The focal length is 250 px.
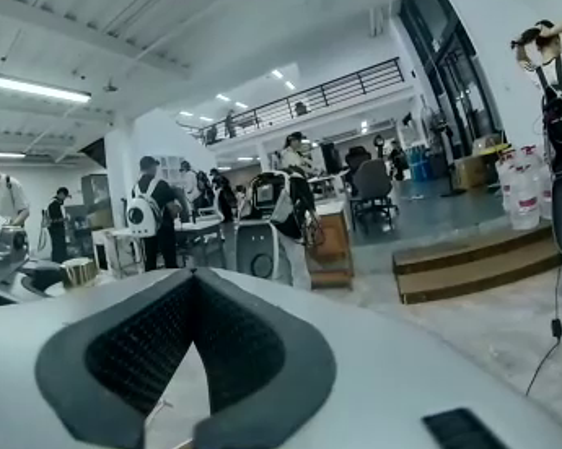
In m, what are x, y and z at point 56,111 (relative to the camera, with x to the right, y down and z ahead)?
(-3.400, -1.590, 2.431)

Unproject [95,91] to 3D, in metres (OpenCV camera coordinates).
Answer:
(-2.619, -1.838, 2.484)

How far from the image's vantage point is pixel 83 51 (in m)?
1.575

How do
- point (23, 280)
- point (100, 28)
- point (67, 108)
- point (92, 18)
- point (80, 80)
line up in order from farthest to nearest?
point (67, 108), point (80, 80), point (100, 28), point (92, 18), point (23, 280)

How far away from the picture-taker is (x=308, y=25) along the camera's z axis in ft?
7.153

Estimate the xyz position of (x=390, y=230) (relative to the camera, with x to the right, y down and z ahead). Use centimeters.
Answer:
(128.7, 10.3, 307.3)

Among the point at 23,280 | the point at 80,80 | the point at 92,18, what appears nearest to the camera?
the point at 23,280

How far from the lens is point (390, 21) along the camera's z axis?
577.3 centimetres

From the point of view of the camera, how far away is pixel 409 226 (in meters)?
2.993

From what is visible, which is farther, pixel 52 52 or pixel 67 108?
pixel 67 108

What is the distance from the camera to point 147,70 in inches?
95.26

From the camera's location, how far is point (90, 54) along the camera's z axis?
5.482ft

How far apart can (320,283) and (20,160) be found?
5.762m

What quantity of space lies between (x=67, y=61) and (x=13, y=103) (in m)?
1.378

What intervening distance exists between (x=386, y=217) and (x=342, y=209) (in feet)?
5.169

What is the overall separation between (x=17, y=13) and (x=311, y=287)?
12.029 feet

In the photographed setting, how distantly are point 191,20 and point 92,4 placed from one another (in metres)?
0.955

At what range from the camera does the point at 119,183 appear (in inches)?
148.86

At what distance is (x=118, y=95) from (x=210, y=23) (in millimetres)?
2020

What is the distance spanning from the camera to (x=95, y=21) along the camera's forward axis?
1263 mm

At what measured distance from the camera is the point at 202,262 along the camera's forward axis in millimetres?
3213

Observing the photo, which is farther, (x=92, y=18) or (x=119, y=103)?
(x=119, y=103)

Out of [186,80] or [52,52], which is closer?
[52,52]
